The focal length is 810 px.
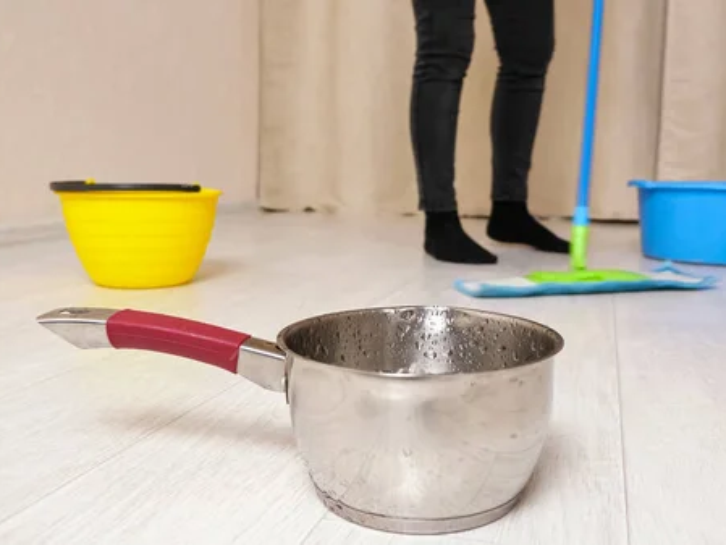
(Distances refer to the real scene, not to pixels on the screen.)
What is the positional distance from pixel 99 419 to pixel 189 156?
5.52ft

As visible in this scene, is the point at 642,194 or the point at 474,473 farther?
the point at 642,194

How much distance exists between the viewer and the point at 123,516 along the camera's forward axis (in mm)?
469

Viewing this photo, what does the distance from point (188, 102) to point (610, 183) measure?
3.96 ft

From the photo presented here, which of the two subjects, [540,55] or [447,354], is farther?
[540,55]

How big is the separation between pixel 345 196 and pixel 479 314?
2060 mm

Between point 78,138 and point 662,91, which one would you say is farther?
point 662,91

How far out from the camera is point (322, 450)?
0.46m

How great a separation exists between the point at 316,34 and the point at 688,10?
1091 millimetres

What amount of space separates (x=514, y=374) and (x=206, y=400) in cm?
33

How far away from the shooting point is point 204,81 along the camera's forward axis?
89.3 inches

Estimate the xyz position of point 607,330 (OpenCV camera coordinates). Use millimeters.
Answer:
(293, 70, 959)

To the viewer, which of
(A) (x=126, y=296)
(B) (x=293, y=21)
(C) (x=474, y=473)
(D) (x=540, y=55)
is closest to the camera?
(C) (x=474, y=473)

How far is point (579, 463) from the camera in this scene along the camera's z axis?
1.81 ft

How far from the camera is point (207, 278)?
4.23 feet

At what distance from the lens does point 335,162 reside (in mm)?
2605

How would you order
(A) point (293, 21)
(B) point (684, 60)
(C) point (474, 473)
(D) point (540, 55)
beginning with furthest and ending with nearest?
(A) point (293, 21)
(B) point (684, 60)
(D) point (540, 55)
(C) point (474, 473)

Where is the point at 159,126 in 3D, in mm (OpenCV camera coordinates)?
(-516, -369, 2067)

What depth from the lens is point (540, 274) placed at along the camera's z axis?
1.23m

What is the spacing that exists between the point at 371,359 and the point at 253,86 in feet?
6.97

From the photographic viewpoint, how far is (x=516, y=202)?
1.68 meters

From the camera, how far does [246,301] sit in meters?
1.10

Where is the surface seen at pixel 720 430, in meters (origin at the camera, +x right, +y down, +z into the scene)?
(0.28, 0.12, 0.61)
